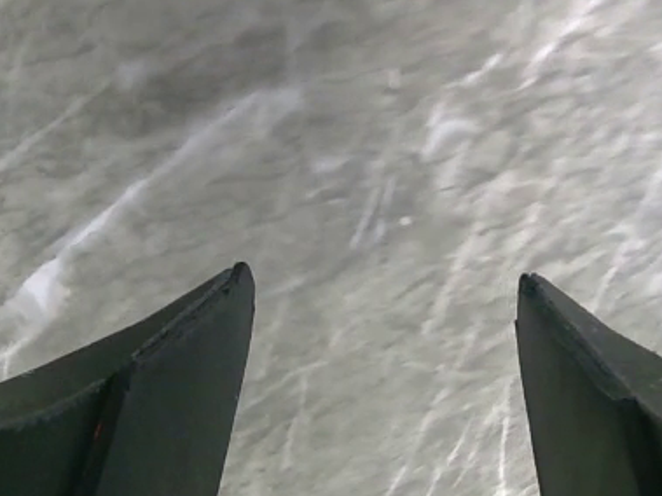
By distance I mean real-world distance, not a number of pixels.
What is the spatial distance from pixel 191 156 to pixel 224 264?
0.132 ft

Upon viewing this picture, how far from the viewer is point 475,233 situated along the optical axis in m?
0.27

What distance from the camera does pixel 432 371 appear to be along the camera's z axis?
0.998ft

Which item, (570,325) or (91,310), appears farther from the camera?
(91,310)

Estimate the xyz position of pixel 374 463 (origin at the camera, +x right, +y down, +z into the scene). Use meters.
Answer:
(0.021, 0.098, 0.317)

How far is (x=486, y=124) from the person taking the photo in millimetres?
248

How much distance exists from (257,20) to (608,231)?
20.6 centimetres

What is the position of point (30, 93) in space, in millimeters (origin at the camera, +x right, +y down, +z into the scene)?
(-74, -39, 176)

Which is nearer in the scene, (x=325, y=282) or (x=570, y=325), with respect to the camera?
(x=570, y=325)

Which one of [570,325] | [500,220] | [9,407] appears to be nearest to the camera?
[9,407]

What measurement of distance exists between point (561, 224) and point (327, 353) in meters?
0.12

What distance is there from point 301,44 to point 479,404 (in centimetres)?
20.8

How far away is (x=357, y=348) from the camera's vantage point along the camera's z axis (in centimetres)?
27.5

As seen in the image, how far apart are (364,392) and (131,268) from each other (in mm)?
119

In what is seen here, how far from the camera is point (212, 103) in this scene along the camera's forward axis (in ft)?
0.65

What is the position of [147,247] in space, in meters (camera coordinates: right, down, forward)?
(-0.054, -0.001, 0.212)

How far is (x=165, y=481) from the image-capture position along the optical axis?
105 millimetres

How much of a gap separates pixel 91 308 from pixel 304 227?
70 millimetres

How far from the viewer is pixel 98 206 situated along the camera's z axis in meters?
0.20

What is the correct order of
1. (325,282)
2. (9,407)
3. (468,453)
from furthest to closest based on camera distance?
(468,453) → (325,282) → (9,407)

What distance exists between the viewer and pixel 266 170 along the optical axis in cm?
21.7

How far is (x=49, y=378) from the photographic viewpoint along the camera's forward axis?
0.09 meters

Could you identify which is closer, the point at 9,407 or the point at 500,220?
the point at 9,407
